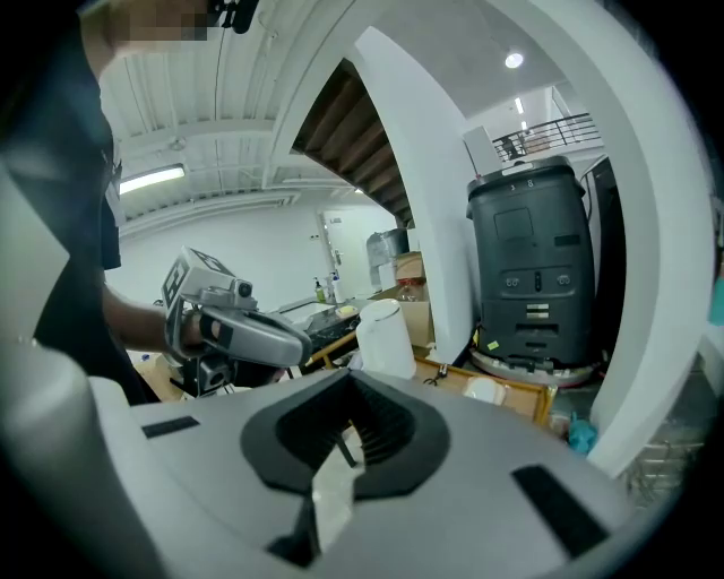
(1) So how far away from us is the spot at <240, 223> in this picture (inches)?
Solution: 102.8 inches
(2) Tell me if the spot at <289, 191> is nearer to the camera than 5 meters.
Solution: yes
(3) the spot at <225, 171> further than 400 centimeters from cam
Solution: no
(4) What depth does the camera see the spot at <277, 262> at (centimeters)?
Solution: 296.4 centimeters
